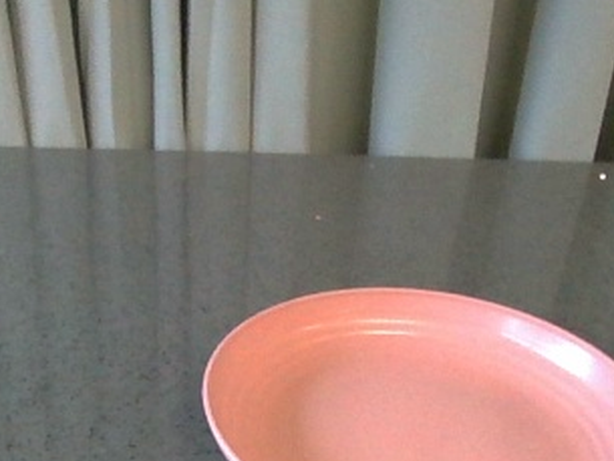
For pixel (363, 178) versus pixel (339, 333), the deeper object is pixel (363, 178).
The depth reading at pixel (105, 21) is 26.8 in.
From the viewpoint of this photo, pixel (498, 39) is 29.1 in away.
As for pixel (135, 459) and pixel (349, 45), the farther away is pixel (349, 45).
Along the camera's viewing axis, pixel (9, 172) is 26.2 in out.
